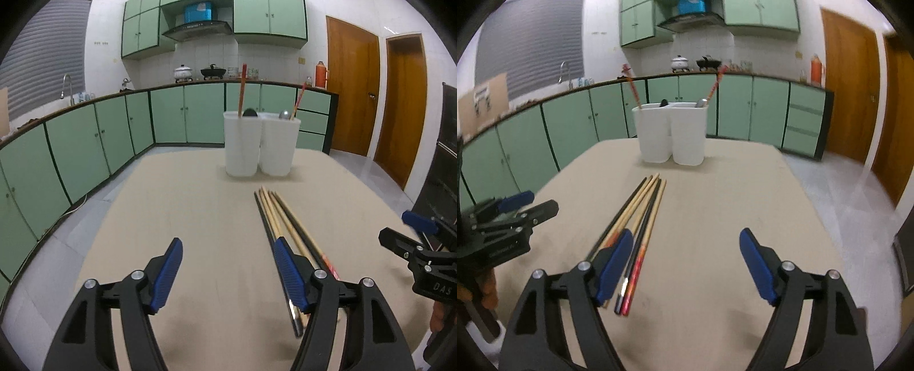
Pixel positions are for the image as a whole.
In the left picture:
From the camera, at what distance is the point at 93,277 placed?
154 millimetres

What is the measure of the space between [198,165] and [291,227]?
0.875ft

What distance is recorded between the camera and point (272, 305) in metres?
0.146

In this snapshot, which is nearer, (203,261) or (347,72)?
(203,261)

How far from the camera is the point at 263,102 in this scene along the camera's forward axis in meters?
1.602

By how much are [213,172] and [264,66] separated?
217.9cm

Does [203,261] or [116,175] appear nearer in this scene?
[203,261]

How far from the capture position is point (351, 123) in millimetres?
1922

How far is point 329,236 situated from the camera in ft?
0.723

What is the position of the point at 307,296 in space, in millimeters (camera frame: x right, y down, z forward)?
(35, 45, 62)

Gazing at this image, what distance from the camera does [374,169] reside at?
171.4 centimetres

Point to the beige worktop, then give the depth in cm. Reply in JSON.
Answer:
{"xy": [200, 200], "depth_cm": 29.6}

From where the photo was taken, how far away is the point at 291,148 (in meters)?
0.335

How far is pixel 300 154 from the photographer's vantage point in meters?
0.483

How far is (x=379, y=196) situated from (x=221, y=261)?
69.81 inches

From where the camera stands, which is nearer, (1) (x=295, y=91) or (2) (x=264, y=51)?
(1) (x=295, y=91)

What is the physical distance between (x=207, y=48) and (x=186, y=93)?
868 millimetres

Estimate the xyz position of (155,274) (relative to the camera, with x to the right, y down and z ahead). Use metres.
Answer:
(-0.036, 0.039, 0.074)
